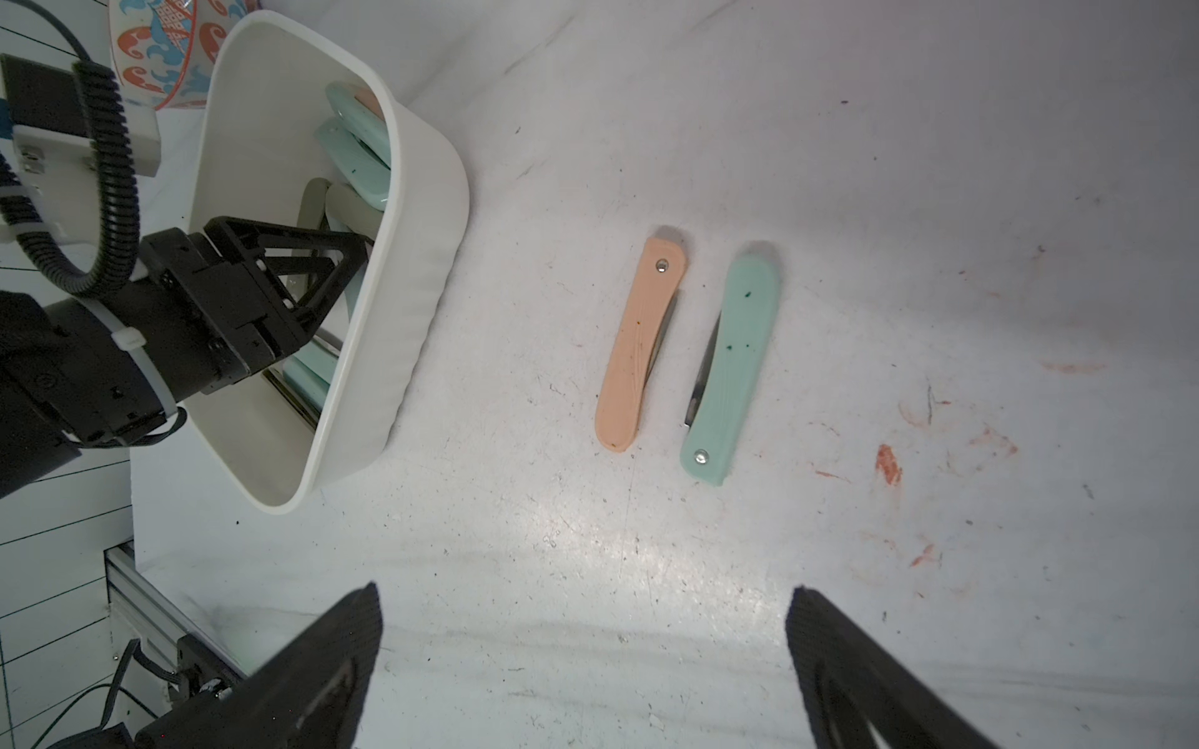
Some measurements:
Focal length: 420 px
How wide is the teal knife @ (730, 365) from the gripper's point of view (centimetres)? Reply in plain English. Side to side, the width of the teal knife @ (730, 365) is about 2.4 centimetres.
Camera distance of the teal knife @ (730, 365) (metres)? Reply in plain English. The estimated depth of the teal knife @ (730, 365) from the camera is 0.184 metres.
